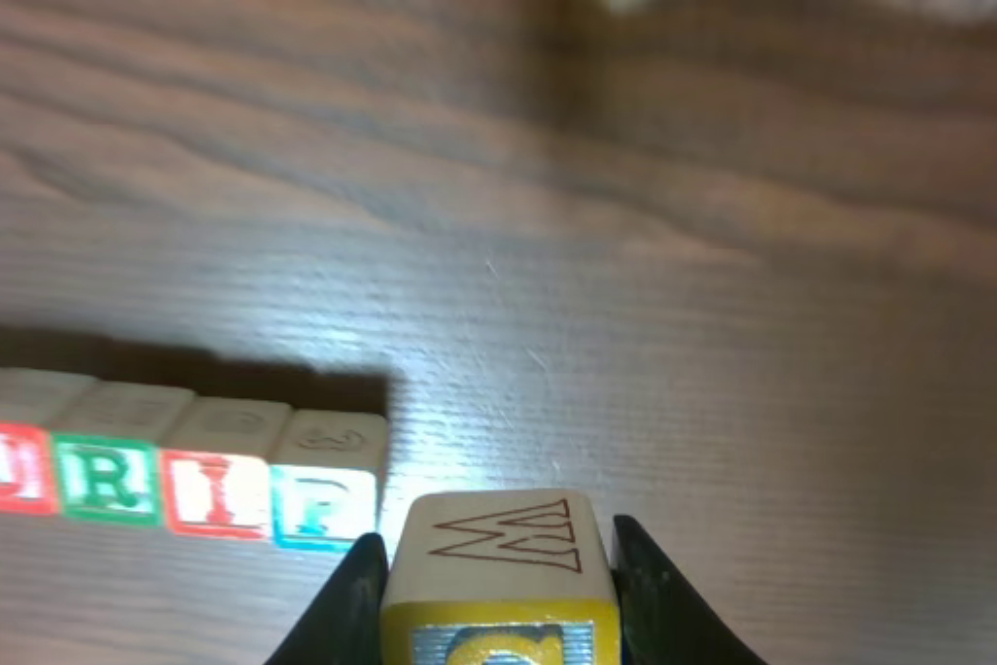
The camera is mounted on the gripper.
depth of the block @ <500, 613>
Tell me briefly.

Around 3.1 in.

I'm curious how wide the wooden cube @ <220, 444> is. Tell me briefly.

roughly 1.2 in

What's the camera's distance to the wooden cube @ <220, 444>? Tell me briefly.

6.9 in or so.

